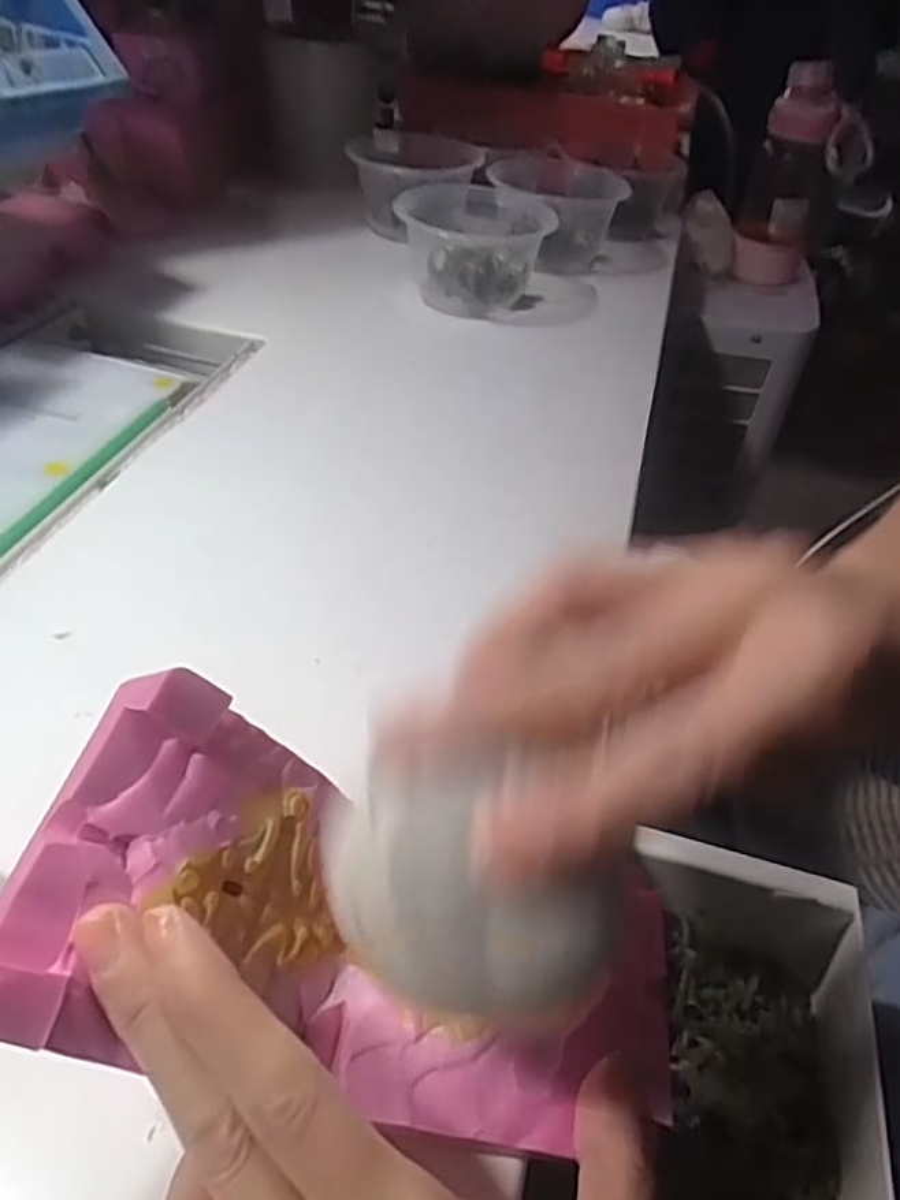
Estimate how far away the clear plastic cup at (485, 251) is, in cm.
57.7
